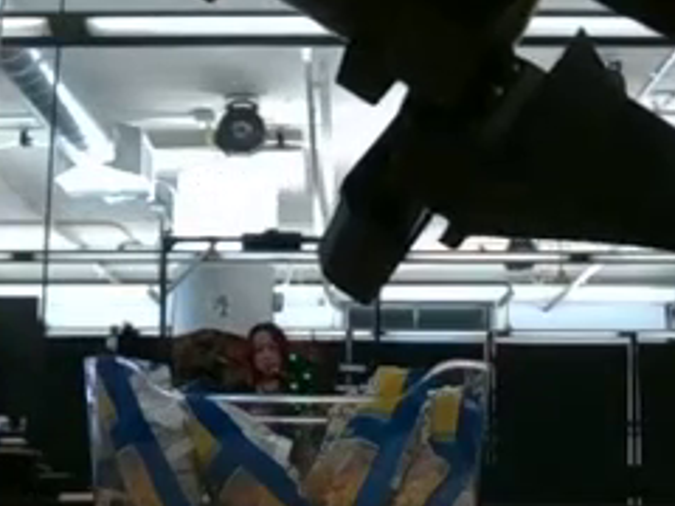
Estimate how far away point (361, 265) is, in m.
0.23
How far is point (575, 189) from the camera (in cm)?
19.4
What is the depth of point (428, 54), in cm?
19.8
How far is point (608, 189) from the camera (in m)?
0.20
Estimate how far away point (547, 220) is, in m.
0.20
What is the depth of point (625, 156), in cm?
20.1
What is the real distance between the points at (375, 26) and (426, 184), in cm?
4.5
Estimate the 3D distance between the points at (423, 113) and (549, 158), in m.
0.03
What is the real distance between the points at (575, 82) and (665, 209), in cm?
3.9
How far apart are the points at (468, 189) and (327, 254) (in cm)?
5.2
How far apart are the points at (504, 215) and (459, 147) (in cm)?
1.8
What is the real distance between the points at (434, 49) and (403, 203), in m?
0.06
